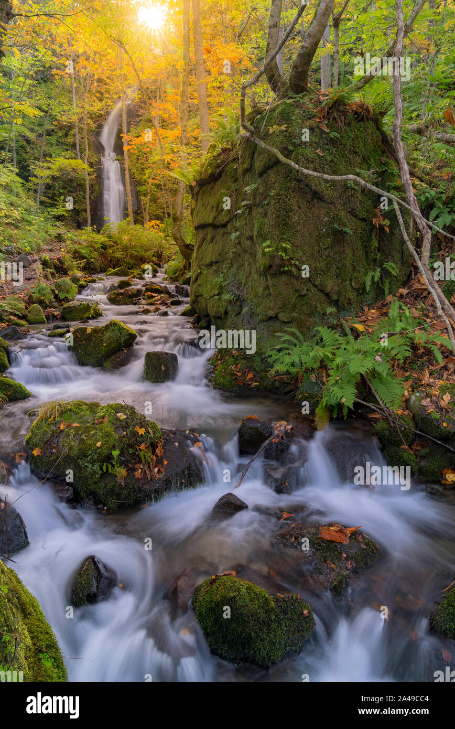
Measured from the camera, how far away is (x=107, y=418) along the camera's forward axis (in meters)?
5.38

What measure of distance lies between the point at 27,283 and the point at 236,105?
829cm

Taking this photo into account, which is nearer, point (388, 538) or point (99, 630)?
point (99, 630)

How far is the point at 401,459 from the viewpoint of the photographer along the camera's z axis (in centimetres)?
539

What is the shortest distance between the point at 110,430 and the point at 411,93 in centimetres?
920

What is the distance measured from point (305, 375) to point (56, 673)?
5263 mm

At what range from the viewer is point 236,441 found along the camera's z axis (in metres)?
6.04

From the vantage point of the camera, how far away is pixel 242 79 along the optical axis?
1409 cm

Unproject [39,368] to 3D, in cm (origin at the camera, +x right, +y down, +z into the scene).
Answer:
(-396, 9, 808)

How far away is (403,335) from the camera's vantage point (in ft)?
20.1

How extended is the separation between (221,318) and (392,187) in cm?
432

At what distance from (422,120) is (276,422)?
7.10 metres

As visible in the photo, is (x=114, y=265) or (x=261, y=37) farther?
(x=114, y=265)

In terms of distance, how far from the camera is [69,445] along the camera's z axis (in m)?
5.11

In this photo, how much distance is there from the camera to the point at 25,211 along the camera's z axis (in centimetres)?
1736

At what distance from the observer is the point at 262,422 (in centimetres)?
612

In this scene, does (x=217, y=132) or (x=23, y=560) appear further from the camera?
(x=217, y=132)

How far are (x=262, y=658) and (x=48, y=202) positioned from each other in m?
27.1

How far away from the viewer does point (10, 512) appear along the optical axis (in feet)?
13.3

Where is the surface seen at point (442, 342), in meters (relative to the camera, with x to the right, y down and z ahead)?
(3.17, -0.32, 5.66)

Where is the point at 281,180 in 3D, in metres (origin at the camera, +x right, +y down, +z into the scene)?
(1.00, -3.38, 7.06)
